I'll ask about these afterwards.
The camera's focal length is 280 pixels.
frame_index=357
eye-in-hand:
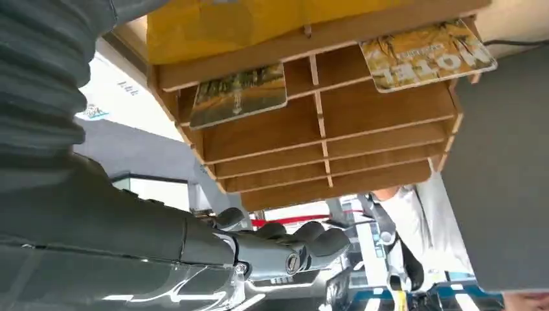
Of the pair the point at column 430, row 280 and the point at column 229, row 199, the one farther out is the point at column 430, row 280.
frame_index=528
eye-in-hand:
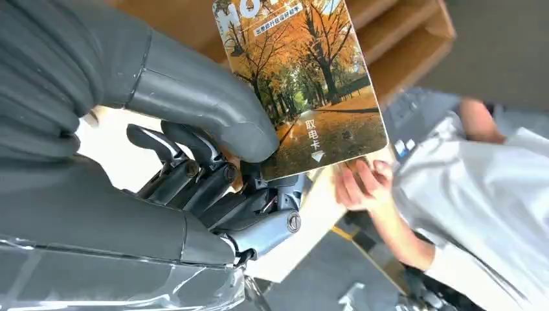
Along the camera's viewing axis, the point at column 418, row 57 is 20 cm out.
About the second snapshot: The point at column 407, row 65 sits 20 cm from the camera.
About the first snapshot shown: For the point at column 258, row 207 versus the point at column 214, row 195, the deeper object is the point at column 214, row 195.
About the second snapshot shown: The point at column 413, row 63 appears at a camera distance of 20 cm.
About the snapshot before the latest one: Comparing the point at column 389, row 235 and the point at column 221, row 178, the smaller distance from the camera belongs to the point at column 221, row 178.
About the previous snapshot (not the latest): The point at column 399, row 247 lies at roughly 172 cm from the camera.
